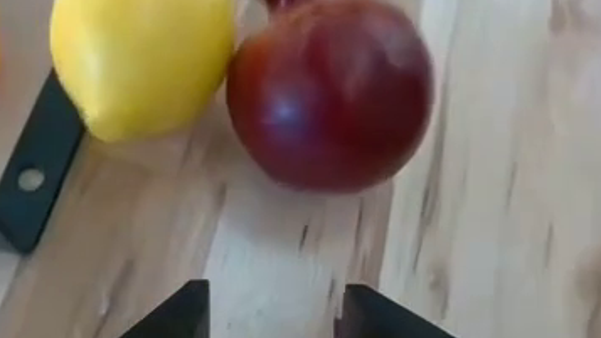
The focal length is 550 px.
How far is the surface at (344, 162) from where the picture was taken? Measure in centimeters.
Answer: around 13 cm
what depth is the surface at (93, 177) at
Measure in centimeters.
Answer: around 14 cm
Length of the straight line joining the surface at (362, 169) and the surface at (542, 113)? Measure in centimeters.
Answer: around 8 cm
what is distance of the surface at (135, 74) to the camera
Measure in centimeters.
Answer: around 12 cm
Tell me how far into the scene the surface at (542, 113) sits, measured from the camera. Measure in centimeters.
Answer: around 18 cm
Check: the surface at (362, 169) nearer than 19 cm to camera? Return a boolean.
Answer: true
